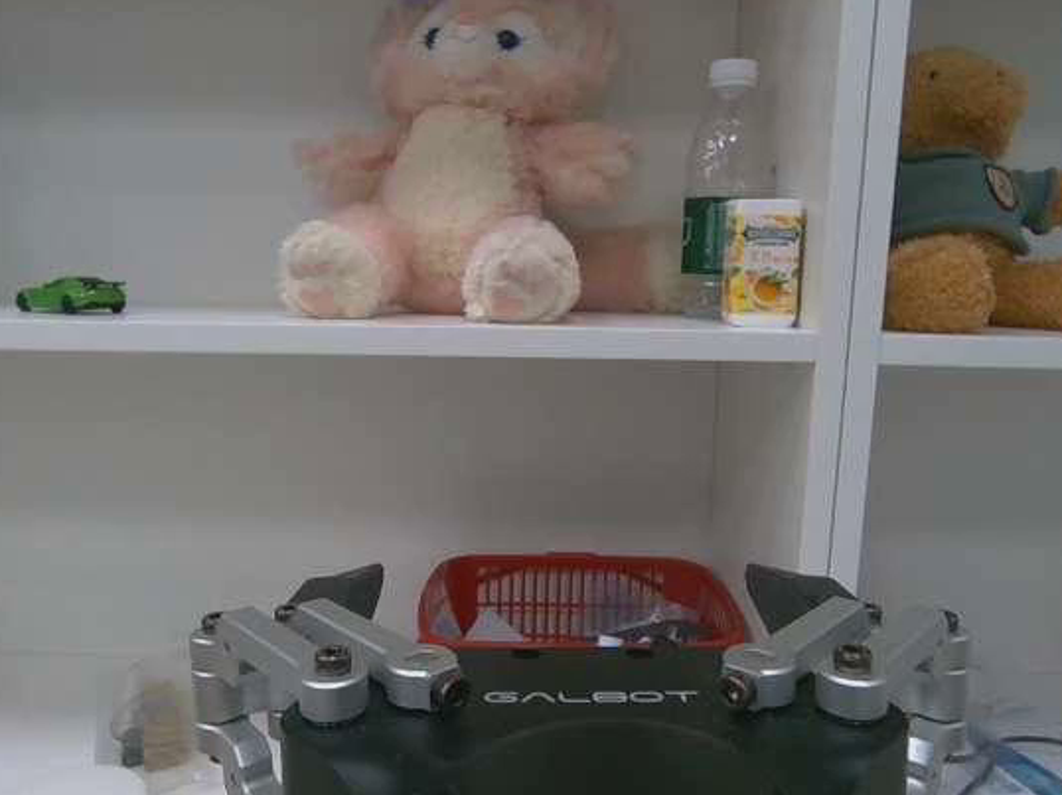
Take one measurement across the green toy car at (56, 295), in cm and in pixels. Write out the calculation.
True span ≈ 7.7 cm
Endpoints: (16, 295), (125, 295)
Span in pixels = 125 - 16 = 109 px
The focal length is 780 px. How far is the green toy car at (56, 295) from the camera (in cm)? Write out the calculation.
Distance from the camera = focal length * true span / span in pixels = 780 * 7.7 / 109 = 55.1 cm
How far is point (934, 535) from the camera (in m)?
0.740
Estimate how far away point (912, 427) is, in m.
0.720
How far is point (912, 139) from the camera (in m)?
0.588
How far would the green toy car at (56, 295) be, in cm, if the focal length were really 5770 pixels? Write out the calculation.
Distance from the camera = focal length * true span / span in pixels = 5770 * 7.7 / 109 = 407.6 cm
